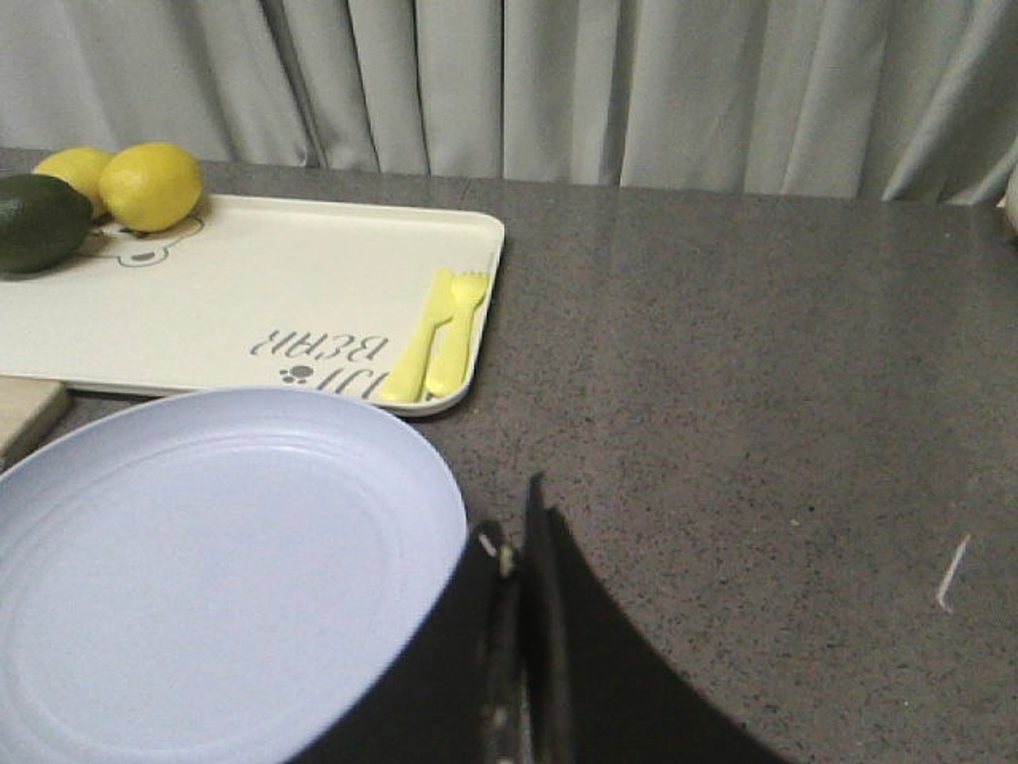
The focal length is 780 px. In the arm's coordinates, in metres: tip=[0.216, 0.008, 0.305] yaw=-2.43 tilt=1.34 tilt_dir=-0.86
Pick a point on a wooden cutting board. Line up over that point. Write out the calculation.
Wooden cutting board: pixel (34, 405)
Going straight down, the gripper lands: below the picture
Gap right in the picture ≈ -0.265 m
Gap up in the picture ≈ 0.267 m
Picture right, in the arm's axes = (cos(yaw), sin(yaw)) = (cos(-2.43), sin(-2.43)) = (-0.757, -0.653)
Picture up, in the arm's axes = (-sin(yaw), cos(yaw)) = (0.653, -0.757)
Move = gap right · picture right + gap up · picture up = -0.265 · (-0.757, -0.653) + 0.267 · (0.653, -0.757) = (0.375, -0.029) m
Goal = tip + move = (0.216, 0.008) + (0.375, -0.029) = (0.591, -0.021) m
Distance to move = √(0.375² + (-0.029)²) = 0.376 m
Lined up before the move (within 0.02 m)? 0.376 ≥ 0.02, so no
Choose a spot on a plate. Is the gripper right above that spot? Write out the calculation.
Plate: pixel (228, 556)
Going straight down, the gripper lands: below the picture
Gap right in the picture ≈ -0.136 m
Gap up in the picture ≈ 0.176 m
Picture right, in the arm's axes = (cos(yaw), sin(yaw)) = (cos(-2.43), sin(-2.43)) = (-0.757, -0.653)
Picture up, in the arm's axes = (-sin(yaw), cos(yaw)) = (0.653, -0.757)
Move = gap right · picture right + gap up · picture up = -0.136 · (-0.757, -0.653) + 0.176 · (0.653, -0.757) = (0.218, -0.044) m
Goal = tip + move = (0.216, 0.008) + (0.218, -0.044) = (0.434, -0.036) m
Distance to move = √(0.218² + (-0.044)²) = 0.222 m
Lined up (within 0.02 m)? 0.222 ≥ 0.02, so no
